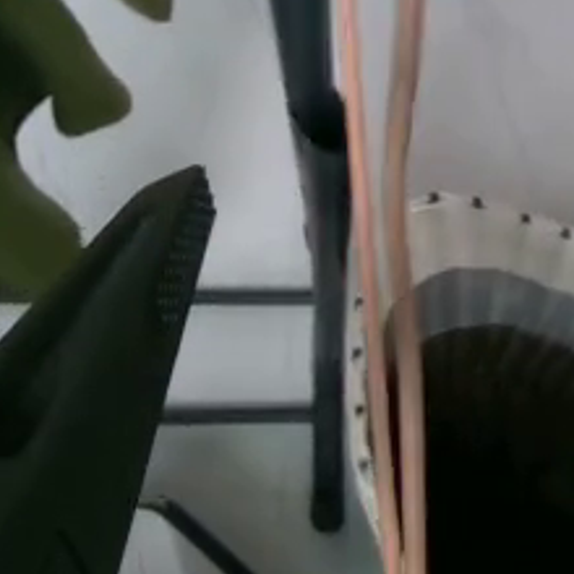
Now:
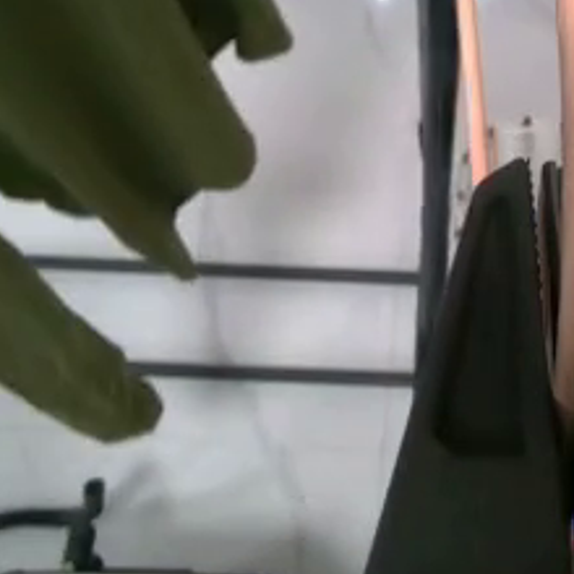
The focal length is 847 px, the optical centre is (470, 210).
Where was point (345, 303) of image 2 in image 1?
[234, 329]
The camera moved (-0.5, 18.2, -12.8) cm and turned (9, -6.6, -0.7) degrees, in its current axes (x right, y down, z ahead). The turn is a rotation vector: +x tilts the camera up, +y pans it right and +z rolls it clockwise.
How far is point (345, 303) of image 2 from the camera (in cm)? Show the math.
In image 1: (234, 329)
Lens distortion: small
With the camera's turn undone = (234, 329) rotated by (-9, 6.6, 0.7) degrees = (328, 462)
Shift in y = 462 - 303 = 159 px
Pixels from centre = 462 - 210 = 252 px
Depth = (focal length * move down - pixels from centre * move ahead) / shift = (847 * 18.2 - 252 * (-12.8)) / 159 = (15415.4 - (-3225.6)) / 159 = 18641 / 159 = 117.2 cm
